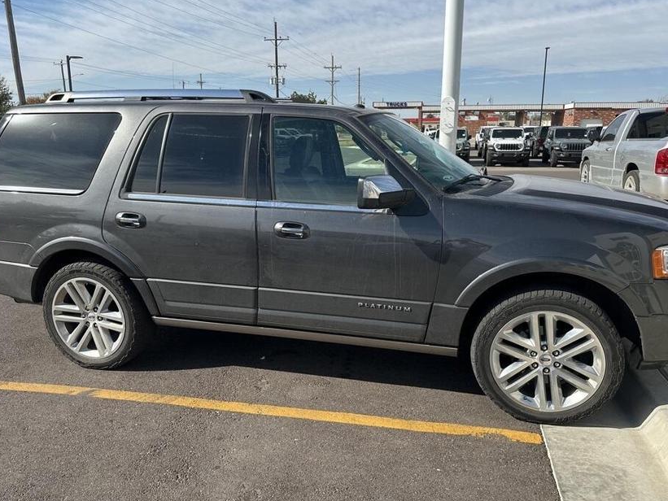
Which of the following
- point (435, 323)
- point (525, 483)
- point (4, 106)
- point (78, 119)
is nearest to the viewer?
point (525, 483)

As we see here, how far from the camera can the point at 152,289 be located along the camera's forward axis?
366 cm

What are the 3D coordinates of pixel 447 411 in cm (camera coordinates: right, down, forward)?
(69, 99, 332)

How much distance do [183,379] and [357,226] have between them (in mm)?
1695

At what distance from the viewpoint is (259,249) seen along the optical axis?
3.34m

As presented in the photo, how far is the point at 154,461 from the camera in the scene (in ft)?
9.30

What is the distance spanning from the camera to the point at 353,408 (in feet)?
11.0

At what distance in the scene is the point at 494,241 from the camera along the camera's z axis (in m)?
2.96

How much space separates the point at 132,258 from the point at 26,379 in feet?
3.77

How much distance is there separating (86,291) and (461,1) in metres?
7.49

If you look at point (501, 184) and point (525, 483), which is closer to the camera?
point (525, 483)

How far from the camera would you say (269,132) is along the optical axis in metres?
3.41

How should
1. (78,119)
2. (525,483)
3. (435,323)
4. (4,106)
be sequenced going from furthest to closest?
1. (4,106)
2. (78,119)
3. (435,323)
4. (525,483)

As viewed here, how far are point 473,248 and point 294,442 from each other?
4.78 ft

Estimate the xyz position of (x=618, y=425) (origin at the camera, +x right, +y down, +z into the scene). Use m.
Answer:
(1.64, 1.01, 3.12)

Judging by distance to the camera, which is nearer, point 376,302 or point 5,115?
point 376,302

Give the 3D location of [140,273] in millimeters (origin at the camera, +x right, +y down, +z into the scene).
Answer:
(-1293, 154, 3629)

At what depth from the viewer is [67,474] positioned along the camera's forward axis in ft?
8.95

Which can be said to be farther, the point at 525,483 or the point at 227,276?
the point at 227,276

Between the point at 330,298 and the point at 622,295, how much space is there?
1.61 meters

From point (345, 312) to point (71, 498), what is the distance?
65.9 inches

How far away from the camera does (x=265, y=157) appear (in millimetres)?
3398

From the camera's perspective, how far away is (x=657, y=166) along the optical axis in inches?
324
